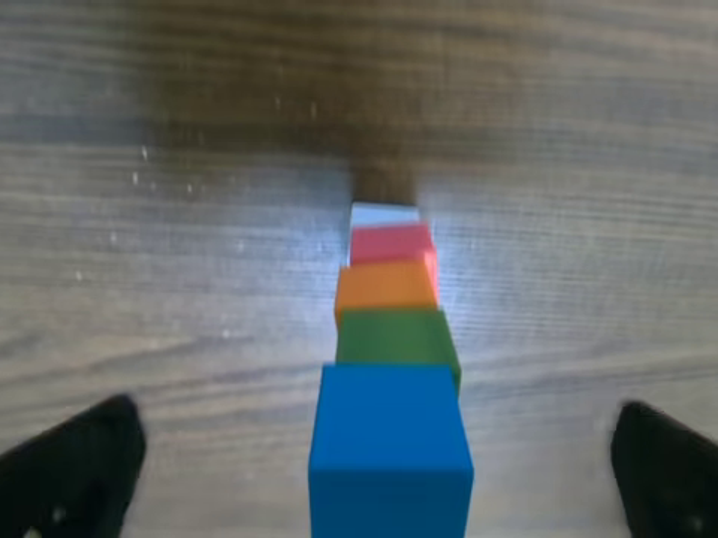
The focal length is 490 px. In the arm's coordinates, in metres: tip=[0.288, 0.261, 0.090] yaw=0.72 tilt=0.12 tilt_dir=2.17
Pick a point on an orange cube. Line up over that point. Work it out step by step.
Orange cube: at (385, 284)
Going straight down, the gripper lands at: (376, 424)
Gap right in the image ≈ 0.002 m
Gap up in the image ≈ 0.014 m
Image right, in the arm's axes = (cos(yaw), sin(yaw)) = (cos(0.72), sin(0.72)) = (0.752, 0.659)
Image up, in the arm's axes = (-sin(yaw), cos(yaw)) = (-0.659, 0.752)
Move = gap right · image right + gap up · image up = 0.002 · (0.752, 0.659) + 0.014 · (-0.659, 0.752) = (-0.008, 0.012) m
New position = tip + move = (0.288, 0.261) + (-0.008, 0.012) = (0.280, 0.273) m
Length of the move = √((-0.008)² + 0.012²) = 0.014 m
Lined up to begin with (within 0.02 m)? 0.014 < 0.02, so yes
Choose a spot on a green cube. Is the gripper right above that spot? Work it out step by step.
Green cube: at (397, 336)
Going straight down, the gripper lands at: (376, 424)
Gap right in the image ≈ 0.005 m
Gap up in the image ≈ 0.010 m
Image right, in the arm's axes = (cos(yaw), sin(yaw)) = (cos(0.72), sin(0.72)) = (0.752, 0.659)
Image up, in the arm's axes = (-sin(yaw), cos(yaw)) = (-0.659, 0.752)
Move = gap right · image right + gap up · image up = 0.005 · (0.752, 0.659) + 0.010 · (-0.659, 0.752) = (-0.003, 0.011) m
New position = tip + move = (0.288, 0.261) + (-0.003, 0.011) = (0.285, 0.272) m
Length of the move = √((-0.003)² + 0.011²) = 0.011 m
Lined up (within 0.02 m)? 0.011 < 0.02, so yes
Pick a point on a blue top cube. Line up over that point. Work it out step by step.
Blue top cube: at (392, 447)
Going straight down, the gripper lands at: (376, 424)
Gap right in the image ≈ 0.002 m
Gap up in the image ≈ 0.011 m (as if seen from straight overhead; perspective puts the point's pixel below the landing spot)
Image right, in the arm's axes = (cos(yaw), sin(yaw)) = (cos(0.72), sin(0.72)) = (0.752, 0.659)
Image up, in the arm's axes = (-sin(yaw), cos(yaw)) = (-0.659, 0.752)
Move = gap right · image right + gap up · image up = 0.002 · (0.752, 0.659) + 0.011 · (-0.659, 0.752) = (-0.006, 0.010) m
New position = tip + move = (0.288, 0.261) + (-0.006, 0.010) = (0.282, 0.271) m
Length of the move = √((-0.006)² + 0.010²) = 0.012 m
Lined up to begin with (within 0.02 m)? 0.012 < 0.02, so yes
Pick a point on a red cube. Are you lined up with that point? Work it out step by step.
Red cube: at (392, 244)
Going straight down, the gripper lands at: (376, 424)
Gap right in the image ≈ 0.005 m
Gap up in the image ≈ 0.018 m
Image right, in the arm's axes = (cos(yaw), sin(yaw)) = (cos(0.72), sin(0.72)) = (0.752, 0.659)
Image up, in the arm's axes = (-sin(yaw), cos(yaw)) = (-0.659, 0.752)
Move = gap right · image right + gap up · image up = 0.005 · (0.752, 0.659) + 0.018 · (-0.659, 0.752) = (-0.008, 0.017) m
New position = tip + move = (0.288, 0.261) + (-0.008, 0.017) = (0.280, 0.278) m
Length of the move = √((-0.008)² + 0.017²) = 0.019 m
Lined up (within 0.02 m)? 0.019 < 0.02, so yes
